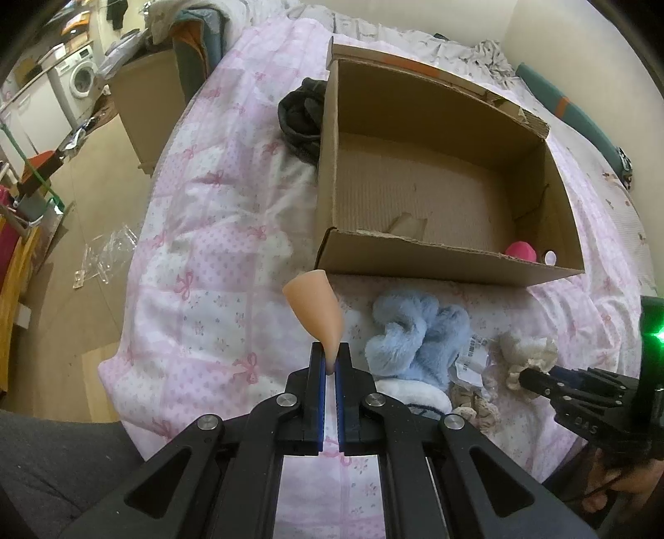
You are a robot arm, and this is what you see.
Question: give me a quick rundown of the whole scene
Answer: A black gripper is holding a peach teardrop-shaped item over a bed with a pink patterned sheet. An open cardboard box sits on the bed with a bright pink item inside, and there's a fluffy blue item and other soft bits in front of it. A second gripper device is at the right, and a washing machine is visible in the background at the upper left.

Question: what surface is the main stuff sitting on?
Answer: It's all on a bed with a pale pink patterned sheet.

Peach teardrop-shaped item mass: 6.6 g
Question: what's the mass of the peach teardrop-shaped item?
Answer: The peach teardrop-shaped item has a mass of 6.6 g.

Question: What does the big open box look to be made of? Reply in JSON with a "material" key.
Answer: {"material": "cardboard"}

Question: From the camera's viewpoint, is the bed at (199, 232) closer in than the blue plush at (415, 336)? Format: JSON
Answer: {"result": false}

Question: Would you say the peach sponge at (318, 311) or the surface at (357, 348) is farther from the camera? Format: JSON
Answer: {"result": "surface at (357, 348)"}

